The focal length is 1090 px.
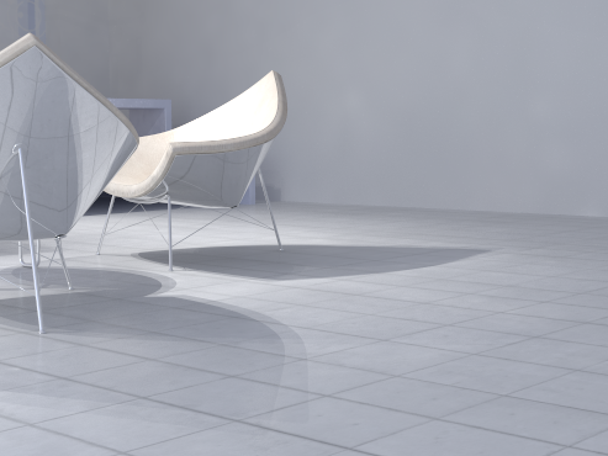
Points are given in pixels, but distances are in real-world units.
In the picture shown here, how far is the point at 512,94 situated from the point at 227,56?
244 centimetres

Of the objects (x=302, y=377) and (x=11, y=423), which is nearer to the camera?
(x=11, y=423)

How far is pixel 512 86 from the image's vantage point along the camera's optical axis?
6.67m

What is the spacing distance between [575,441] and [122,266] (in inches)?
101

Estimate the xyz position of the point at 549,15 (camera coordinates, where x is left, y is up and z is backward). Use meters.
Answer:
(-1.43, 1.24, -6.48)

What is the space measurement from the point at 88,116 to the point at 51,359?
757 millimetres

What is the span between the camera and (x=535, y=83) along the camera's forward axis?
657cm

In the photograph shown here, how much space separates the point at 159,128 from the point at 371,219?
245 cm

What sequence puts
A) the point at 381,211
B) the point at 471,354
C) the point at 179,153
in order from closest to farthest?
the point at 471,354
the point at 179,153
the point at 381,211

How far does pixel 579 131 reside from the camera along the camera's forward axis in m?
6.41

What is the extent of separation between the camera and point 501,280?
3708mm

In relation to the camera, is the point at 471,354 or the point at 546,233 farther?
the point at 546,233

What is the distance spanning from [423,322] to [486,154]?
4.06m

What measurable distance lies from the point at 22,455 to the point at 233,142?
7.73 feet

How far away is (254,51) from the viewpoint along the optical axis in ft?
26.3

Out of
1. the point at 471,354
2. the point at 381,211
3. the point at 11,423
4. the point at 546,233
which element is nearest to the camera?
the point at 11,423

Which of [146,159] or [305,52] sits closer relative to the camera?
[146,159]

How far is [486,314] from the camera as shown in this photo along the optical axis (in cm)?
302

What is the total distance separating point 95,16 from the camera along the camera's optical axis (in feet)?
29.5

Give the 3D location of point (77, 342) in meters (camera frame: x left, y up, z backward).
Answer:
(0.55, -0.28, -2.63)

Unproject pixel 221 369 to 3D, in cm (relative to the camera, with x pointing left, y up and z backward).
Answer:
(18, -30, -233)

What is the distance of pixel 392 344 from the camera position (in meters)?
2.60

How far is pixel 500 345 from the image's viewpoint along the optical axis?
2.59 metres
